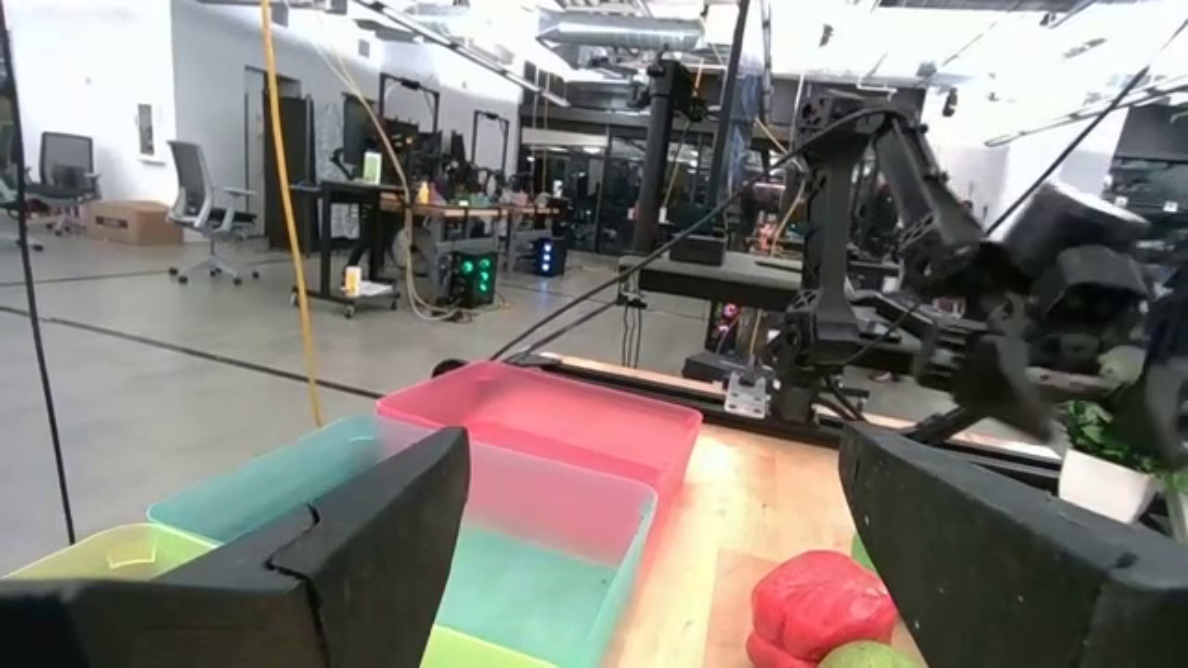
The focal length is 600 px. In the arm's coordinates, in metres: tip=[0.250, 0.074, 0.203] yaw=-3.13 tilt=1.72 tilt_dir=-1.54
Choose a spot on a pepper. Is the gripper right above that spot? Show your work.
Pepper: pixel (815, 603)
Spot straight below the gripper: below the image
Offset right in the image ≈ 0.123 m
Offset up in the image ≈ 0.184 m
Image right, in the arm's axes = (cos(yaw), sin(yaw)) = (cos(-3.13), sin(-3.13)) = (-1.000, -0.012)
Image up, in the arm's axes = (-sin(yaw), cos(yaw)) = (0.012, -1.000)
Move = offset right × image right + offset up × image up = 0.123 × (-1.000, -0.012) + 0.184 × (0.012, -1.000) = (-0.121, -0.185) m
New position = tip + move = (0.250, 0.074) + (-0.121, -0.185) = (0.129, -0.111) m
Distance to move = √((-0.121)² + (-0.185)²) = 0.221 m
Lined up (within 0.02 m)? 0.221 ≥ 0.02, so no
